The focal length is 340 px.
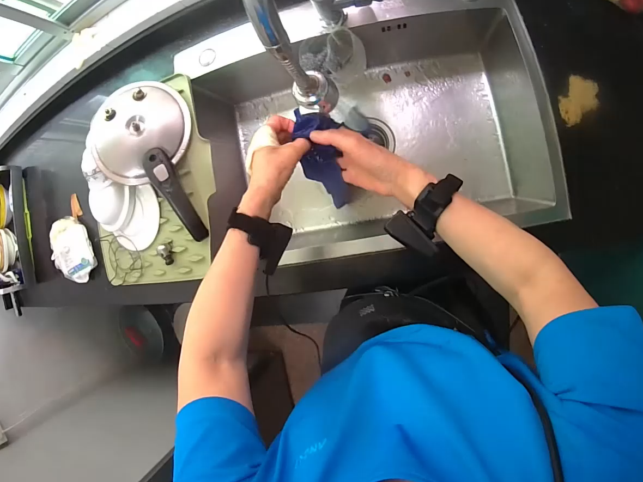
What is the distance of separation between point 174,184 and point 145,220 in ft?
0.42

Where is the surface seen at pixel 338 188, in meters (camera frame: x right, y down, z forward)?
(0.035, -0.108, 0.683)

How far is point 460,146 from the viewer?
64.7 centimetres

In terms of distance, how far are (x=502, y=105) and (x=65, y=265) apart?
1.06 m

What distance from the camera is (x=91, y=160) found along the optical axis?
52.2cm

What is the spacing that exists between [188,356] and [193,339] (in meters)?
0.02

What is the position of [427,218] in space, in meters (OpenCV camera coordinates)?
(0.127, -0.026, 0.388)

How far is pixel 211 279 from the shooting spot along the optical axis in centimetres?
36.7

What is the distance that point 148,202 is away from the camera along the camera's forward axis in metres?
0.60

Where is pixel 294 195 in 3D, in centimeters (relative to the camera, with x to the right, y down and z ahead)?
(-6.0, -10.1, 74.4)

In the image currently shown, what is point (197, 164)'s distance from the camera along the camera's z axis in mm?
574

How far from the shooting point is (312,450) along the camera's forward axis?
0.765 feet

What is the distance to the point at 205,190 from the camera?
579 millimetres

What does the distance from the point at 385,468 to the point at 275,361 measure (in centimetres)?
138.4

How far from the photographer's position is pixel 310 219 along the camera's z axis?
2.435 ft

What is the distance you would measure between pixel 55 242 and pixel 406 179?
82.2cm

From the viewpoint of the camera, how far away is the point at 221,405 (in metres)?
0.28
